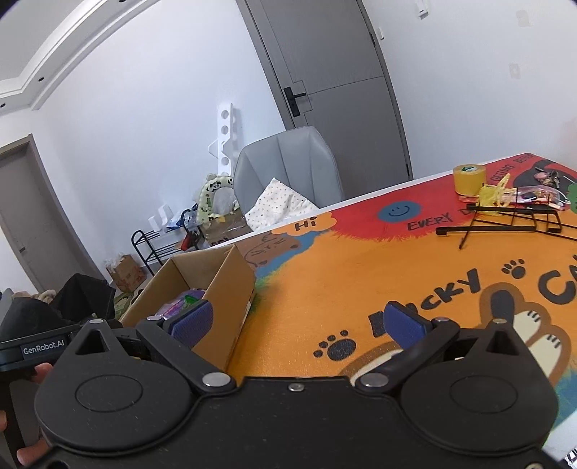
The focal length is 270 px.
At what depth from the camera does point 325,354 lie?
1.030 ft

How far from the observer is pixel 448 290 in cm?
32.4

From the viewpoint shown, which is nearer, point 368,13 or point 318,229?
point 318,229

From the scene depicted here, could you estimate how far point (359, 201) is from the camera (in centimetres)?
65.8

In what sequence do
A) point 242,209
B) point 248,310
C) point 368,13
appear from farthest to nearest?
point 368,13 > point 242,209 > point 248,310

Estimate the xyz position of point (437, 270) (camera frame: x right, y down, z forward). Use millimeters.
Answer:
(212, 49, 364)

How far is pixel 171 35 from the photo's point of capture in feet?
4.91

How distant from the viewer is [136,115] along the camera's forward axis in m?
1.80

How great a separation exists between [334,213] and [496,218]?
0.37 meters

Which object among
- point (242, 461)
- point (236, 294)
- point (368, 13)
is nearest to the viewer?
point (242, 461)

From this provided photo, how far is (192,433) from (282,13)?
2206 millimetres

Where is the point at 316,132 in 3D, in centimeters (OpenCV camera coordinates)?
(8.9, -45.3, 110.0)

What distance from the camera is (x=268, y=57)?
164.5 cm

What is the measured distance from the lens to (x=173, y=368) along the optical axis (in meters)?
0.06

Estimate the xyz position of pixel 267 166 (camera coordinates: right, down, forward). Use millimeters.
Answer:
(-130, -326, 1195)

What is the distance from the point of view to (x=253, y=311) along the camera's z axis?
1.423ft

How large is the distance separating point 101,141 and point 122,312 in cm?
159.5

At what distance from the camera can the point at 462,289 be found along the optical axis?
31.5cm

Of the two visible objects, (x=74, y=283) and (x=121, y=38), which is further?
(x=121, y=38)

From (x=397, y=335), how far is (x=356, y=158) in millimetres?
2074

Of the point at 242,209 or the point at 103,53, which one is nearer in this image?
the point at 242,209

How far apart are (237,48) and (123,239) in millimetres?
2074

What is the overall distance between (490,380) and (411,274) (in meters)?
0.36
